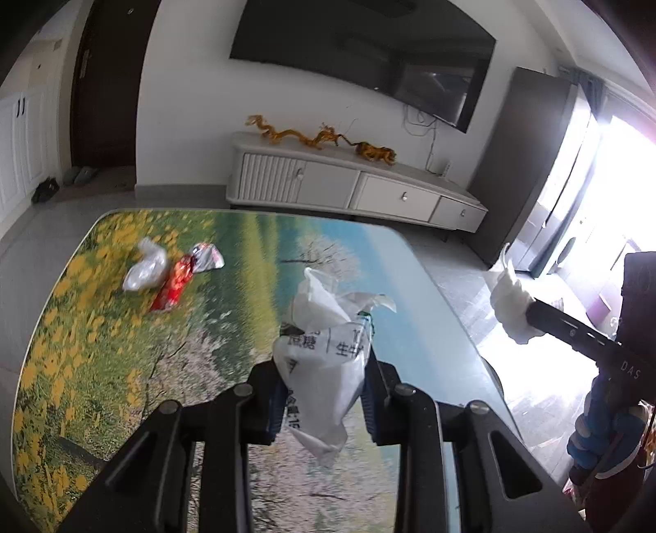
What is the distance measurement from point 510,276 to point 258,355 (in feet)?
0.731

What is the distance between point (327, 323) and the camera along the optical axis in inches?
3.80

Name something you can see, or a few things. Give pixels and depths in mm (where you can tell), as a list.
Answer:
- table (102, 328)
- printed bag (328, 369): 85 mm

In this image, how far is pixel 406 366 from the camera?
261mm

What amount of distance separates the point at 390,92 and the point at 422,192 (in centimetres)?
63.9

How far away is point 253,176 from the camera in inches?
41.53

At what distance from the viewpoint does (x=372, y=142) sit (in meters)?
1.369

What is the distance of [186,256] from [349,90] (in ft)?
4.410

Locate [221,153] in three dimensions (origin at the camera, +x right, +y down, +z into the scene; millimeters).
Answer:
(-564, -668, 1174)

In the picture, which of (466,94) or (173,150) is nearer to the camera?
(173,150)

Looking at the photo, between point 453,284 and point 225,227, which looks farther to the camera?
point 453,284

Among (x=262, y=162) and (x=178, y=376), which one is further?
(x=262, y=162)

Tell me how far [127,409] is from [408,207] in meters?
1.563

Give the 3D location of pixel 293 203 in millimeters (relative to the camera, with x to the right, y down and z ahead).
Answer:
(-157, -365, 1218)

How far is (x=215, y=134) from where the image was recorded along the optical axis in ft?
3.564

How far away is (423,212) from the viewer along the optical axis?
1499mm

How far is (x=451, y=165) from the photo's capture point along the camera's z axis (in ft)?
5.369

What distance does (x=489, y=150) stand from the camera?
1563 millimetres
